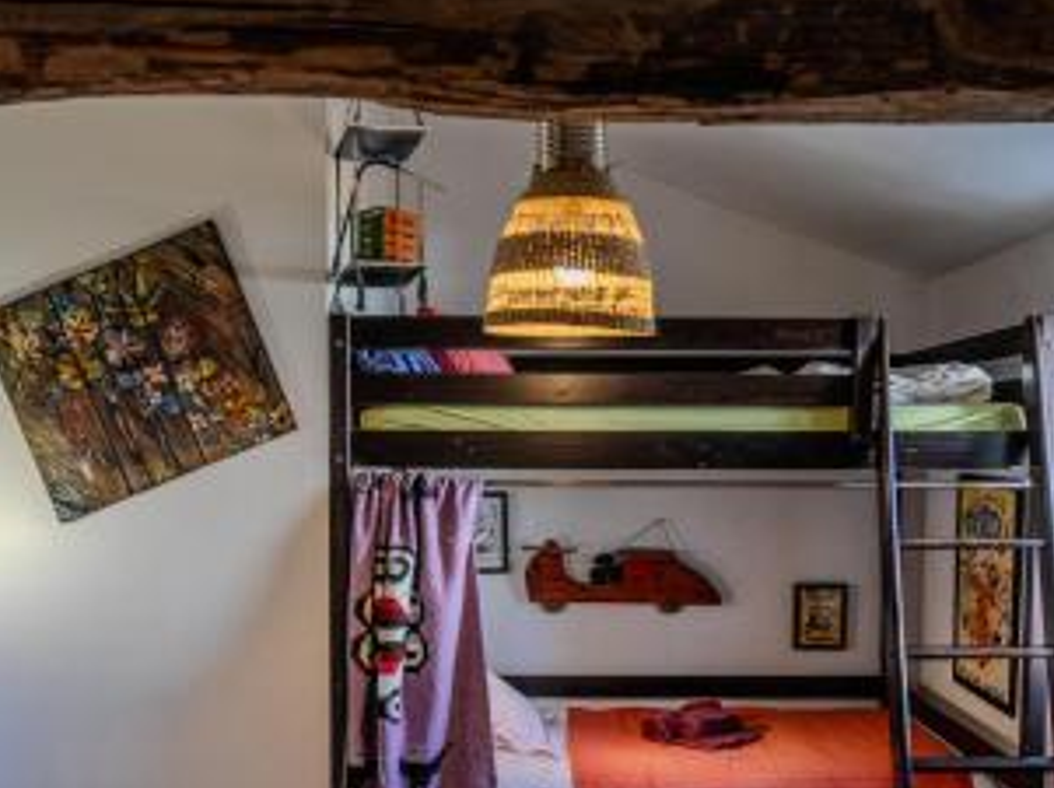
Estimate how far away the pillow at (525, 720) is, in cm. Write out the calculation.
Edges: (494, 672), (507, 755)
Real size: about 27.5 cm
Apparent size = sqrt((507 - 494)^2 + (755 - 672)^2) = 84 px
Focal length: about 1250 px
Depth = focal length * real size / apparent size = 1250 * 27.5 / 84 = 409.2 cm
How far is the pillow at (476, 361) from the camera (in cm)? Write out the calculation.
Edges: (440, 361), (510, 361)
Real size: about 18.4 cm
Apparent size = 510 - 440 = 70 px
Depth = focal length * real size / apparent size = 1250 * 18.4 / 70 = 328.6 cm
